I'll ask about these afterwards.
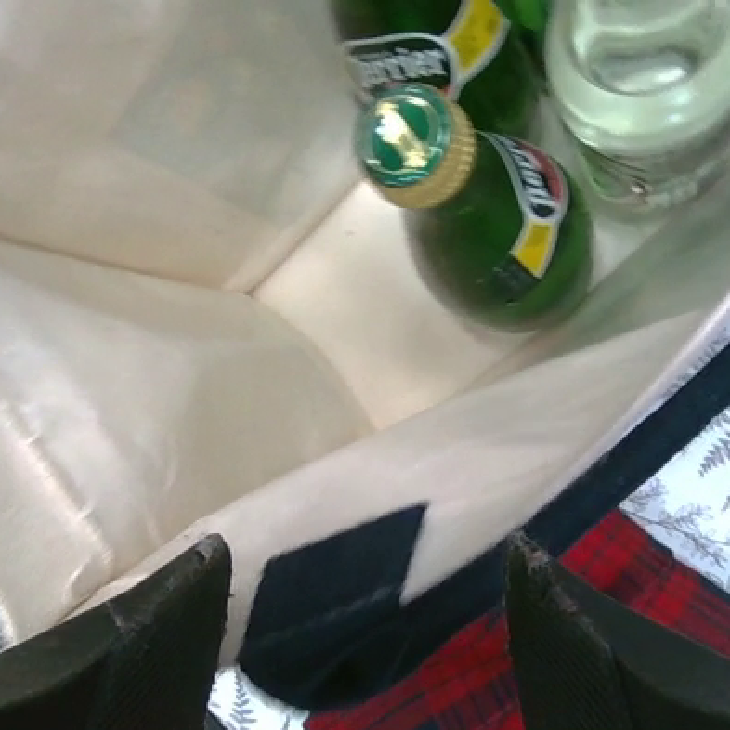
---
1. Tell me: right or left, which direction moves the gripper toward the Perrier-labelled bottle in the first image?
right
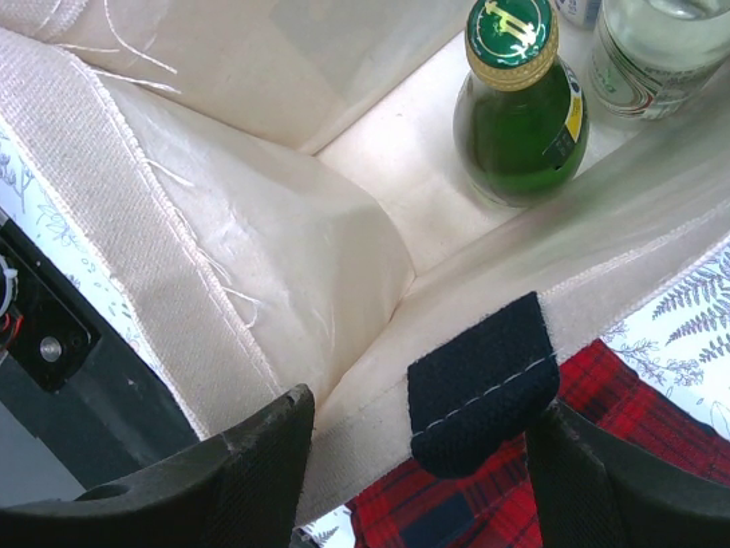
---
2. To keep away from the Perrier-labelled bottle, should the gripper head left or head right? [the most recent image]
left
